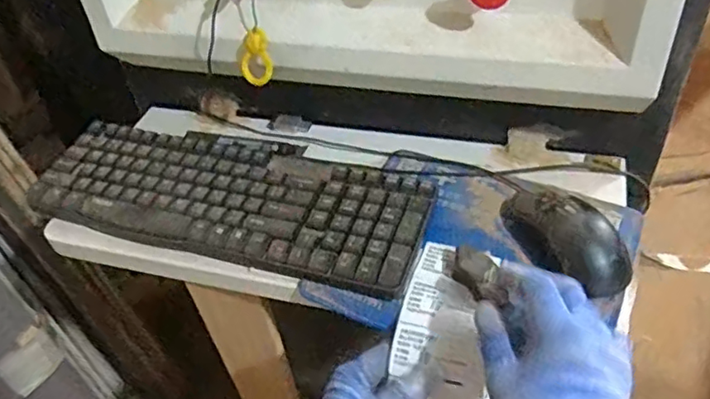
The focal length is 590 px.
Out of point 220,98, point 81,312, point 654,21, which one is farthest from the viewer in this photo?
point 81,312

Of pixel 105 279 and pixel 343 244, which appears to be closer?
pixel 343 244

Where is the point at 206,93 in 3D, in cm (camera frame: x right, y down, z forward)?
(-17.1, -12.2, 68.2)

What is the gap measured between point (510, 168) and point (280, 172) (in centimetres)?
22.1

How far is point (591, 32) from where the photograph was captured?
1.587 ft

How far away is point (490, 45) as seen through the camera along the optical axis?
0.502m

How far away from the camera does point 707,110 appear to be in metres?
2.227

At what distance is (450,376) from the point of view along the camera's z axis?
17.63 inches

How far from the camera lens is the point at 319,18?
52.9 centimetres

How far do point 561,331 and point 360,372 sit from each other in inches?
6.57

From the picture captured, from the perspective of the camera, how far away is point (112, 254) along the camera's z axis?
22.57 inches

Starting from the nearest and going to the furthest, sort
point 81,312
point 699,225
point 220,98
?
point 220,98 < point 81,312 < point 699,225

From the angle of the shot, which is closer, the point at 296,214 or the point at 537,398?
the point at 537,398

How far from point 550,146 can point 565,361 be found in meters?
0.280

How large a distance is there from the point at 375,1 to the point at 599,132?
0.800 feet

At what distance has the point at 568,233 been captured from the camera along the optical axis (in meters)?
0.468

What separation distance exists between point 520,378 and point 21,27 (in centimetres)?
145.0

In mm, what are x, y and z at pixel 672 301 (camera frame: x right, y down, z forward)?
(901, 290, 1684)

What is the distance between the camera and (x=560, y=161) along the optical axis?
0.569 metres

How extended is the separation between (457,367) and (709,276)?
5.347 feet

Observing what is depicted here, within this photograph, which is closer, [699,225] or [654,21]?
[654,21]

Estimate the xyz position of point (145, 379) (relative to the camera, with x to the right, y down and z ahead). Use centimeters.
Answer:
(-58.3, 50.0, 164.8)

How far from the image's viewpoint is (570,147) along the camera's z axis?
57.5 centimetres
